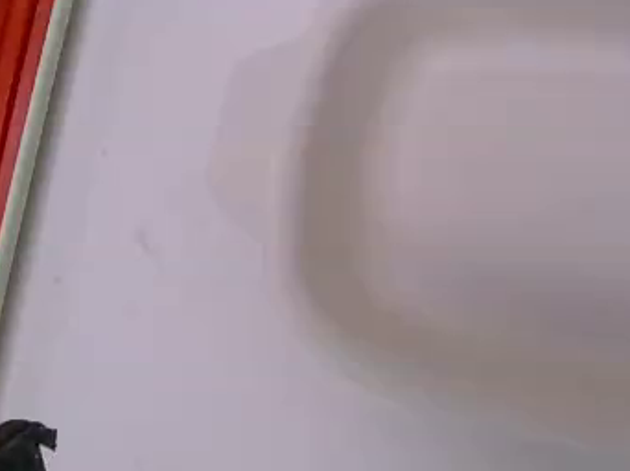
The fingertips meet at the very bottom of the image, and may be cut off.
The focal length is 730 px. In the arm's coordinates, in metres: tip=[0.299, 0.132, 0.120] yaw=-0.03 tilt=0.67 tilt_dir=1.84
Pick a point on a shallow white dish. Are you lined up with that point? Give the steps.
Shallow white dish: at (610, 186)
Going straight down, the gripper lands at: (501, 378)
Offset right in the image: about 0.039 m
Offset up in the image: about 0.063 m
Image right, in the arm's axes = (cos(yaw), sin(yaw)) = (cos(-0.03), sin(-0.03)) = (1.000, -0.030)
Image up, in the arm's axes = (-sin(yaw), cos(yaw)) = (0.030, 1.000)
Move = offset right * image right + offset up * image up = 0.039 * (1.000, -0.030) + 0.063 * (0.030, 1.000) = (0.041, 0.062) m
Target = tip + move = (0.299, 0.132) + (0.041, 0.062) = (0.340, 0.194) m
Distance to move = sqrt(0.041^2 + 0.062^2) = 0.074 m
Lined up (within 0.02 m)? 0.074 >= 0.02, so no
